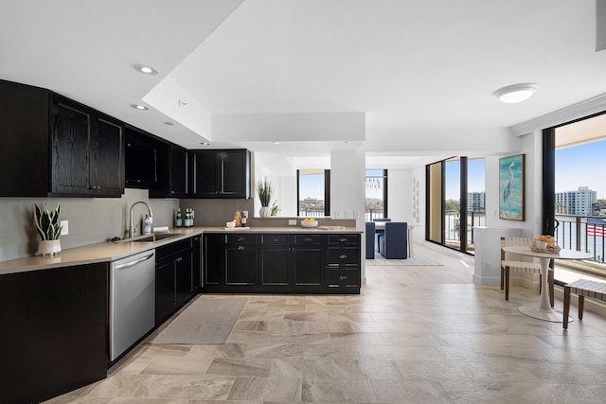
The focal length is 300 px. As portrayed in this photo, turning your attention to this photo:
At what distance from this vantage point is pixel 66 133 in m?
2.48

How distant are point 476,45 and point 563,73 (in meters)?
1.25

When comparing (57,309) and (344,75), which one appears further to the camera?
(344,75)

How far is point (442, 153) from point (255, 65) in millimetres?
3756

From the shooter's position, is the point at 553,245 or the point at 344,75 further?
the point at 553,245

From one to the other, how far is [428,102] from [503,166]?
254cm

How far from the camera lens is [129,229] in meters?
3.70

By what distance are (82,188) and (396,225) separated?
5759 mm

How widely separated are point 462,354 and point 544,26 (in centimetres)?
266

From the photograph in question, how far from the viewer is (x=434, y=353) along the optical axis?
2.68 metres

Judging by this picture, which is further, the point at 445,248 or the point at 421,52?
the point at 445,248

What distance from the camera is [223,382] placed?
2273mm

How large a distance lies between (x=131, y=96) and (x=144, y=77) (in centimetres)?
44

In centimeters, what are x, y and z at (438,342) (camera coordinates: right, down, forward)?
(132, 136, 290)

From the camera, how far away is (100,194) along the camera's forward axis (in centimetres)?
285

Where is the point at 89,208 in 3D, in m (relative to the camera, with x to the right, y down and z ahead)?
(-2.22, 0.07, 3.10)

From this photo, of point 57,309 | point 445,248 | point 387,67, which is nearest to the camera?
point 57,309

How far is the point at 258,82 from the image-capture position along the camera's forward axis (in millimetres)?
3080

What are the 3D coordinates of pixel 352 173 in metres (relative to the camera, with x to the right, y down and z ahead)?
(0.83, -0.47, 4.96)

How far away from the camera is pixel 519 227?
16.0 feet

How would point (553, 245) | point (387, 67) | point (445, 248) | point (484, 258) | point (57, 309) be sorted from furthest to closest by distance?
point (445, 248), point (484, 258), point (553, 245), point (387, 67), point (57, 309)

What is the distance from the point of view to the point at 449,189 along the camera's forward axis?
7621 millimetres

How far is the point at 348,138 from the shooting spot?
13.5 ft
